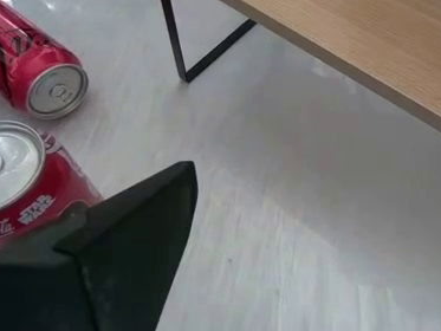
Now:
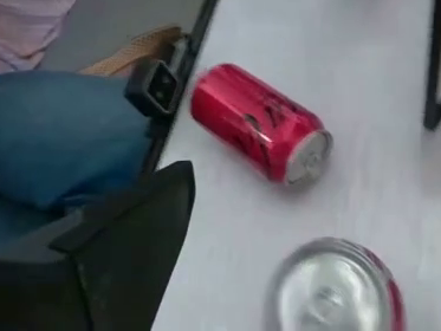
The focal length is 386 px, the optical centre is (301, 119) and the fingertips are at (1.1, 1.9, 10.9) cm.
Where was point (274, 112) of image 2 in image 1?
[22, 42]
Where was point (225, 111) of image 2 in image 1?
out of view
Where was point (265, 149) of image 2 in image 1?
[6, 74]
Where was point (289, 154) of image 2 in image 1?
[31, 80]
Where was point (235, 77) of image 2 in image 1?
out of view
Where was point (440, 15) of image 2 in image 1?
out of view
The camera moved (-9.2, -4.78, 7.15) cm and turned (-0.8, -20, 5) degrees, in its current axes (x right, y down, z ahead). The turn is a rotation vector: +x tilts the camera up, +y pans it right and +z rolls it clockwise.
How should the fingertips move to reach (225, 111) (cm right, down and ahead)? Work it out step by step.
Match in image 1: out of view, so can't triangulate
Estimated depth ≈ 31.4 cm
Right of the camera = (x − centre x) × depth ÷ focal length = (225 − 301) × 31.4 ÷ 386 = -6.2 cm
Down from the camera = (y − centre y) × depth ÷ focal length = (111 − 119) × 31.4 ÷ 386 = -0.7 cm
From the fingertips = (right, down, depth) − fingertips = (-6.2, -0.7, 31.4) − (1.1, 1.9, 10.9) = (-7.3, -2.6, 20.5) cm
Between the fingers? no
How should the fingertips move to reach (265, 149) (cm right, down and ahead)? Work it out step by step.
Match in image 1: (6, 74)
Lens distortion: small
Corrected for the turn = (6, 74) rotated by (0.8, 20, -5) degrees = (177, 93)
Parallax in x = 177 − 265 = -88 px
Pixels from centre = 177 − 301 = -124 px
Depth = (focal length × move right − pixels from centre × move ahead) ÷ parallax = (386 × (-9.2) − (-124) × 7.15) ÷ (-88) = (-3551.2 − (-886.6)) ÷ (-88) = -2664.6 ÷ (-88) = 30.3 cm
Right of the camera = (x − centre x) × depth ÷ focal length = (265 − 301) × 30.3 ÷ 386 = -2.8 cm
Down from the camera = (y − centre y) × depth ÷ focal length = (149 − 119) × 30.3 ÷ 386 = 2.4 cm
From the fingertips = (right, down, depth) − fingertips = (-2.8, 2.4, 30.3) − (1.1, 1.9, 10.9) = (-3.9, 0.5, 19.4) cm
Between the fingers? no
